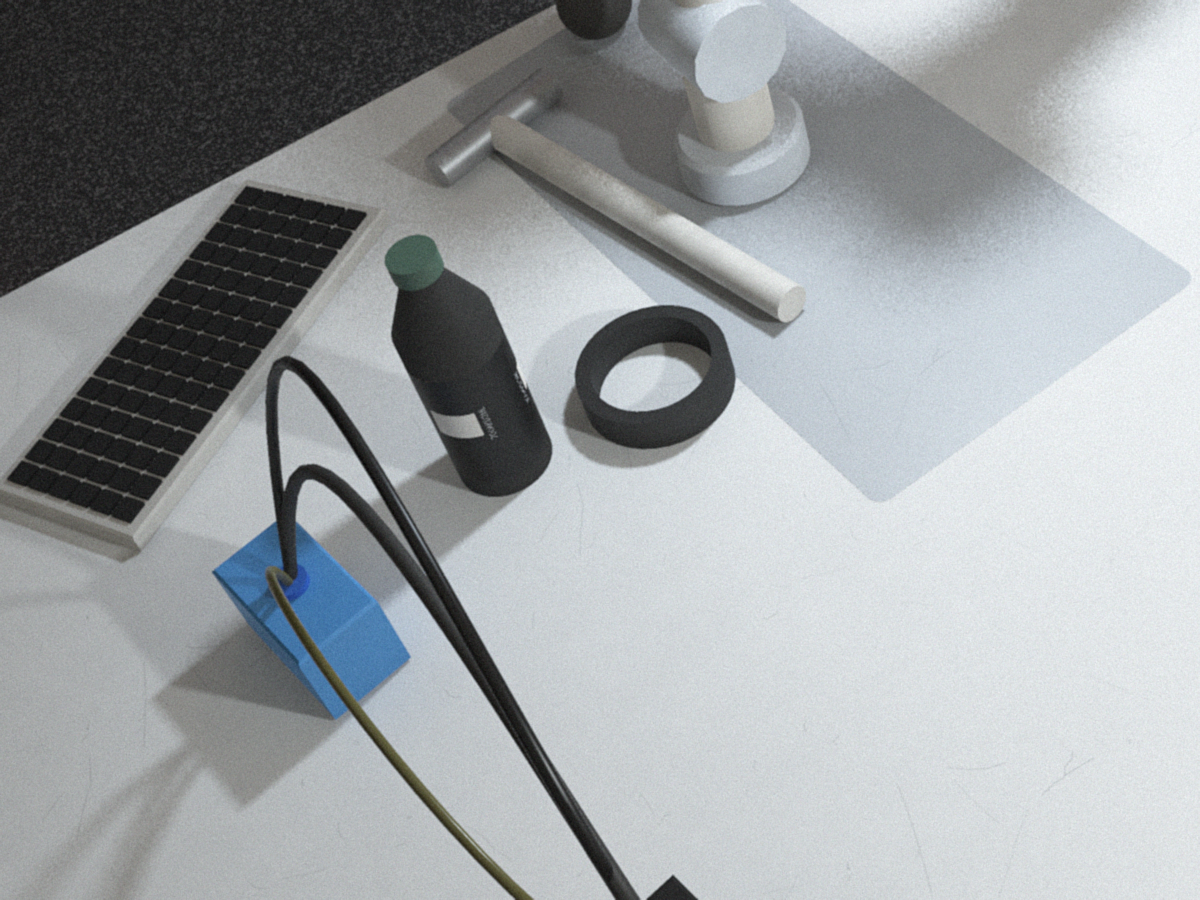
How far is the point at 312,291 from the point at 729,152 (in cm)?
29.8

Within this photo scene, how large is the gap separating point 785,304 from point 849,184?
125mm

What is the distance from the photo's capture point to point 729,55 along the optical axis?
1155mm

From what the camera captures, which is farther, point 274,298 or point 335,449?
point 274,298

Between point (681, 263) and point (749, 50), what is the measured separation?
0.481ft

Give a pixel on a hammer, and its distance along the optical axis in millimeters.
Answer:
[606, 194], 1250 millimeters

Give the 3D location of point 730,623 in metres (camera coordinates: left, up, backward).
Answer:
(-0.072, -0.096, -1.038)

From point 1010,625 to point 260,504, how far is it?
47.7 centimetres

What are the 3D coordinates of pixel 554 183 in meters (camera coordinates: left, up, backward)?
(0.031, 0.183, -1.292)

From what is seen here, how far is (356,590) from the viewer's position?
1042 millimetres

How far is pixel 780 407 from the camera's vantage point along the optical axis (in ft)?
3.696

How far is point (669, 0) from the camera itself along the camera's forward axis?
116.6 centimetres

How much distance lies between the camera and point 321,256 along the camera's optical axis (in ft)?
4.249

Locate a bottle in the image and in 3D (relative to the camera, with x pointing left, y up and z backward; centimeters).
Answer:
[465,372], at (7.6, 4.4, -105.5)

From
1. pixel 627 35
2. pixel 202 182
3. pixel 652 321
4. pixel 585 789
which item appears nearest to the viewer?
pixel 585 789

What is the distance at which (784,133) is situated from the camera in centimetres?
122.6

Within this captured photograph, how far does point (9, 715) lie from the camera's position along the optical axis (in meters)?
1.128

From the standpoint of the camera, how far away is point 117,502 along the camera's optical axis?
1.196m
